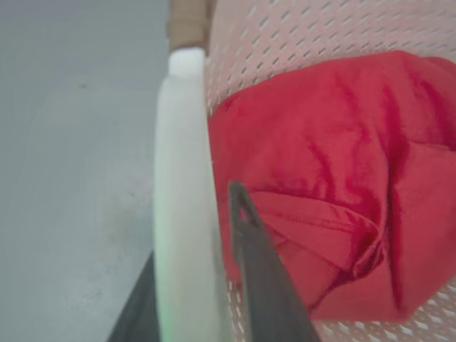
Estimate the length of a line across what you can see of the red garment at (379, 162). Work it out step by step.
Actual size ≈ 20.2 cm
Endpoints: (364, 56), (402, 319)
Size in pixels = √((402 − 364)² + (319 − 56)²) = 266 px
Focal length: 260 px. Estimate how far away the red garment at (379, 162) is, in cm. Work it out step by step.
Distance = focal length × actual size ÷ size in pixels = 260 × 20.2 ÷ 266 = 19.7 cm
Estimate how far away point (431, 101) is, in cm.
21.4
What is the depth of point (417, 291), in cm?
18.2
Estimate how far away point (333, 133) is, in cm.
19.8
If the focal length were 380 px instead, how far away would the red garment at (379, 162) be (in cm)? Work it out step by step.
Distance = focal length × actual size ÷ size in pixels = 380 × 20.2 ÷ 266 = 28.9 cm
